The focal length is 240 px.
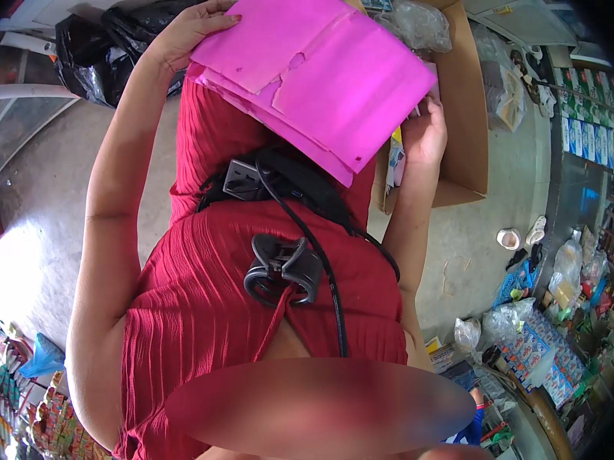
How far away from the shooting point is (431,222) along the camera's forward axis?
92.0 centimetres

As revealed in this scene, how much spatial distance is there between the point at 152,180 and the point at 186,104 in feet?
1.692

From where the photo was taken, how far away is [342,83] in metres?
0.263

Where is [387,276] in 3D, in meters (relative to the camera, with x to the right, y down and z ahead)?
(0.081, 0.046, 0.223)

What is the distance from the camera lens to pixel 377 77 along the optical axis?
0.261 meters

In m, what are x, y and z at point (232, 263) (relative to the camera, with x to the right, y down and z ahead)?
(-0.055, 0.025, 0.168)

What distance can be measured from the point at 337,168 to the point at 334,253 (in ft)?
0.529

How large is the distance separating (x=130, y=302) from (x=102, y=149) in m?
0.182

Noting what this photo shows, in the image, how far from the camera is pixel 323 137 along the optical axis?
0.302 m

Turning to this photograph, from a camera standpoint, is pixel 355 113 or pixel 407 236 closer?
pixel 355 113

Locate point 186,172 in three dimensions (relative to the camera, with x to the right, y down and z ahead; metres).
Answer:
(-0.178, -0.088, 0.314)

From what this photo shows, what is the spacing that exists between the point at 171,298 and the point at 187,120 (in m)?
0.263

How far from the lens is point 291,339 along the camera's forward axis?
5.97 inches

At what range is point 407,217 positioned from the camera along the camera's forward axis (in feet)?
1.158

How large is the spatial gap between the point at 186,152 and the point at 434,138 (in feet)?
1.210

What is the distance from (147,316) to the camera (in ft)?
0.433

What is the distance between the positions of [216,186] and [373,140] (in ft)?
0.731

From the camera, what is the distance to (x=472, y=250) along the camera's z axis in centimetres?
105.3

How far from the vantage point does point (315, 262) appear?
16.0cm
